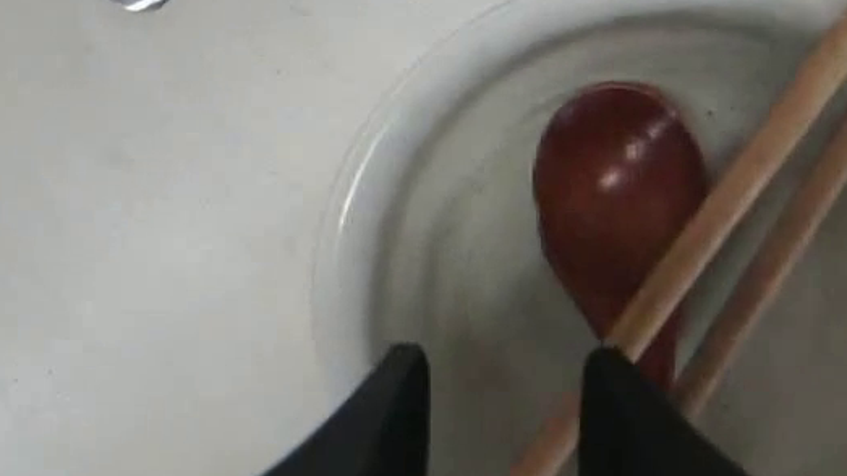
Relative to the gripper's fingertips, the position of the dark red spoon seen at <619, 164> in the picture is higher.
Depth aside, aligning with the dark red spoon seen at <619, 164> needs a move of 3.0 cm to the right and 2.0 cm up.
